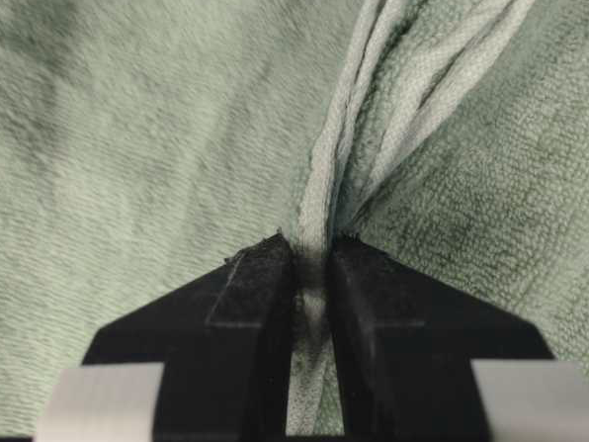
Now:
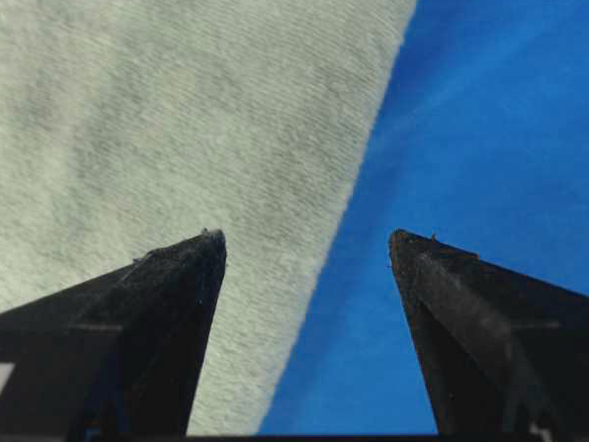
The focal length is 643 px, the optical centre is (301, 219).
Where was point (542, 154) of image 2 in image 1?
out of view
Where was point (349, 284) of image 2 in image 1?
out of view
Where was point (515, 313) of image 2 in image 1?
on the gripper
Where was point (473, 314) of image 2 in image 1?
on the gripper
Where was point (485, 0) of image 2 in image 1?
out of view
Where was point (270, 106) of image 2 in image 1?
out of view
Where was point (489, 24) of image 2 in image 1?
out of view
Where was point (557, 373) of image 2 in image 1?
on the gripper
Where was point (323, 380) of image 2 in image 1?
out of view
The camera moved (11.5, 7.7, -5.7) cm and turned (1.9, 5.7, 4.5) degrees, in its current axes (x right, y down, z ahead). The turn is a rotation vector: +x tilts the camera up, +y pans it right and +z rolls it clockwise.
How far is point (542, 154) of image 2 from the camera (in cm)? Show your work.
Match in image 1: out of view, so can't triangulate
Depth by eye: about 28.0 cm
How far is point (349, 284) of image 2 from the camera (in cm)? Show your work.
Match in image 1: out of view, so can't triangulate
Depth by eye: about 29.0 cm
